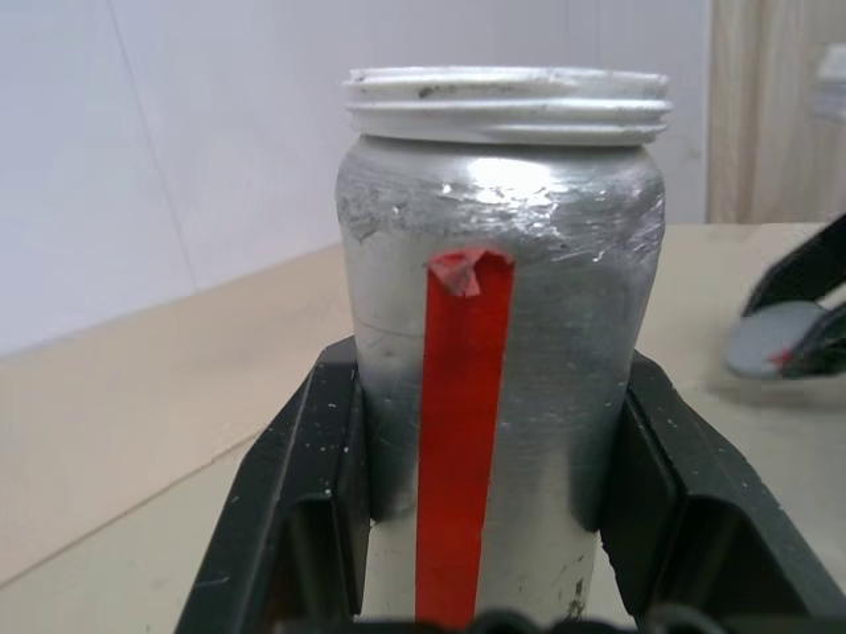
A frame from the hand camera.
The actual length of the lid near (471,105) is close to 1.5 inches.
